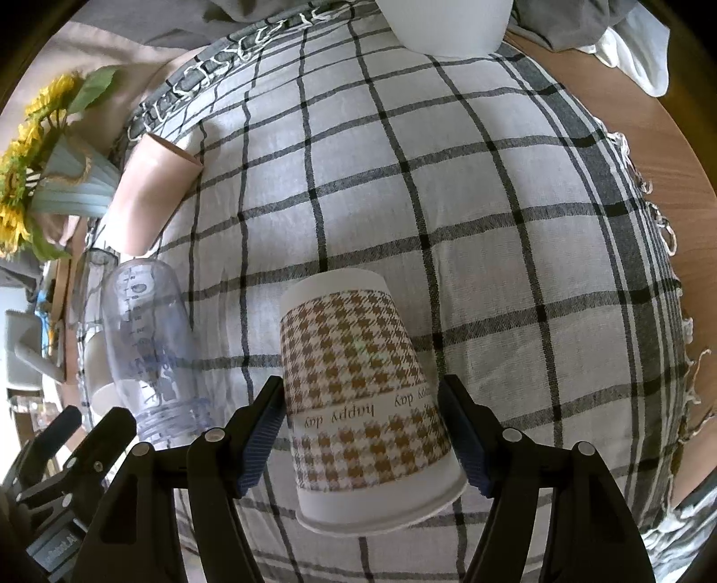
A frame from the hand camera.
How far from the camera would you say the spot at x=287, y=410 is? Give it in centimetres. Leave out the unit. 9.8
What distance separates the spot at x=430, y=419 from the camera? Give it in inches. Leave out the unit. 3.5
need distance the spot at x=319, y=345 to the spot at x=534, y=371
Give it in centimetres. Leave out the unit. 10.8
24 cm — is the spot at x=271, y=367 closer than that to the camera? yes
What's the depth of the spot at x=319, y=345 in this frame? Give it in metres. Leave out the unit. 0.094
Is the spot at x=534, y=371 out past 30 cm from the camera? no
